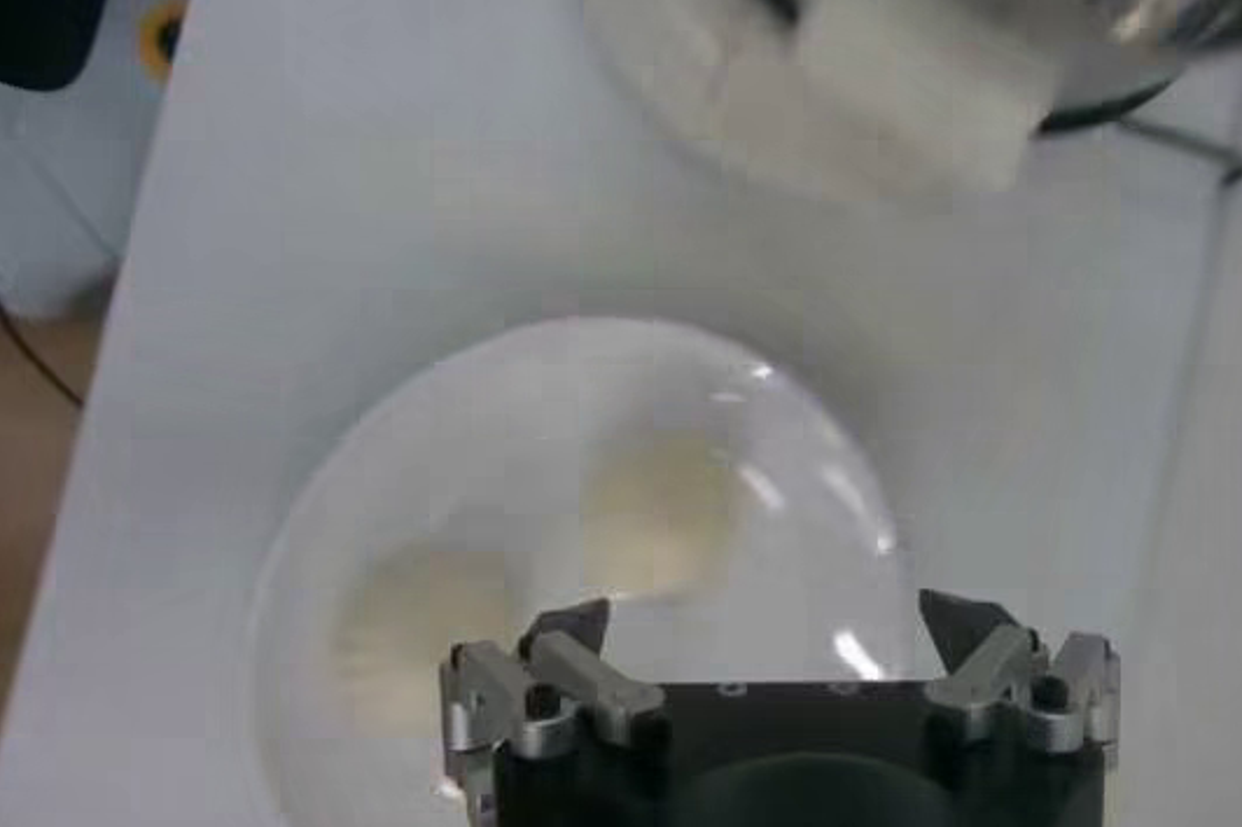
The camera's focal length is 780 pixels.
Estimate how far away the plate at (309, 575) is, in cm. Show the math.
True span ≈ 30.0 cm
Edges: (253, 679), (860, 451)
Span in the image = sqrt((860 - 253)^2 + (679 - 451)^2) = 648 px
Depth = focal length * true span / span in the image = 780 * 30.0 / 648 = 36.1 cm
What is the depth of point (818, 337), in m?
0.427
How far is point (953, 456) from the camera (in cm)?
46.0
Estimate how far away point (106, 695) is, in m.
0.326
